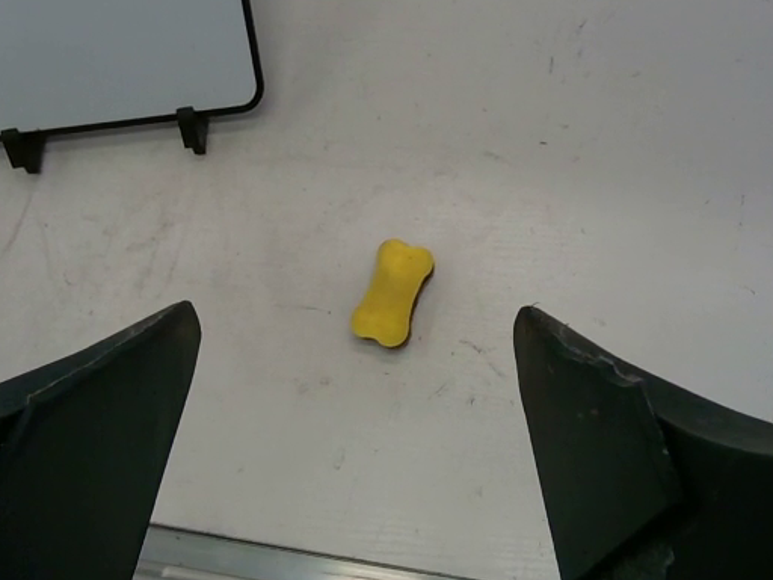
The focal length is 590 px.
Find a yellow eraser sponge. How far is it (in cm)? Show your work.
Position in the image: (403, 266)
Edges: (375, 340), (409, 246)
Apparent span = sqrt((409 - 375)^2 + (340 - 246)^2) = 100 px
Physical span: about 6.8 cm
Depth = focal length * physical span / apparent span = 590 * 6.8 / 100 = 40.1 cm
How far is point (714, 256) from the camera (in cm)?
39.8
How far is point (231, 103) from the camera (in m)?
0.45
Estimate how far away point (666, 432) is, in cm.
7.4
